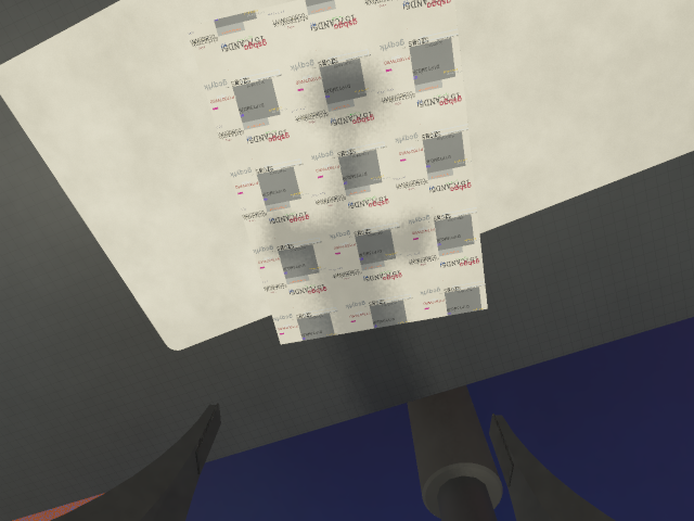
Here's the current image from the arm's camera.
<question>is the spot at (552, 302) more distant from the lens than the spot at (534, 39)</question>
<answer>Yes</answer>
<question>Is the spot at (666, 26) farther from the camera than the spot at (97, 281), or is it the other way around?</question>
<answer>The spot at (97, 281)</answer>
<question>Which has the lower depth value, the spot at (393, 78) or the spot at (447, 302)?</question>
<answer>The spot at (393, 78)</answer>
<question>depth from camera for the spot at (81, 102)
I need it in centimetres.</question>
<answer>39.3 cm</answer>
